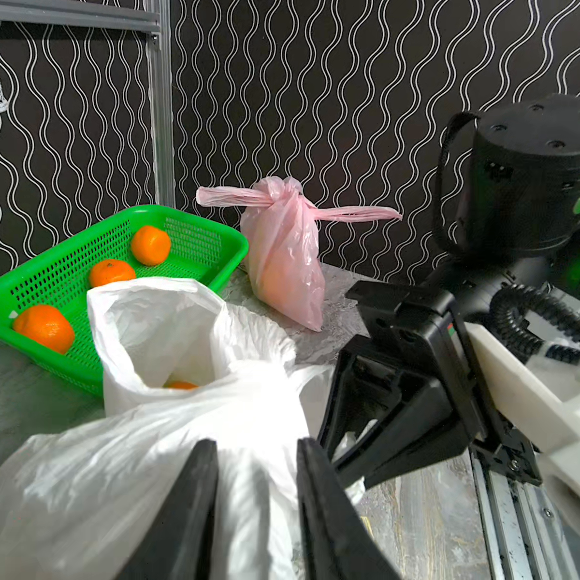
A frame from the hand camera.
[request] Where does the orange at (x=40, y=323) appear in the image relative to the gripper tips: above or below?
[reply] above
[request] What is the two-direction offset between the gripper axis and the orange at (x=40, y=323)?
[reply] left by 292 millimetres and down by 160 millimetres
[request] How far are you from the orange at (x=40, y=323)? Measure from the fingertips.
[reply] 445 millimetres
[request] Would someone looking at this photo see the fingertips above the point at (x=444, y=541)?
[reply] yes
